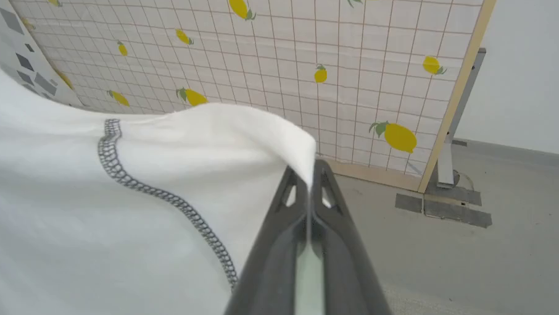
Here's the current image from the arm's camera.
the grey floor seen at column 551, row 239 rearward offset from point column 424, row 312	36 cm.
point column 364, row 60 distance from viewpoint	62 cm.
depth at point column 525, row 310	63 cm.
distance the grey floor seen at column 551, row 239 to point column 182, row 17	106 cm.
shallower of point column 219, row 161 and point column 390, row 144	Point column 219, row 161.
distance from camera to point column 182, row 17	72 cm.
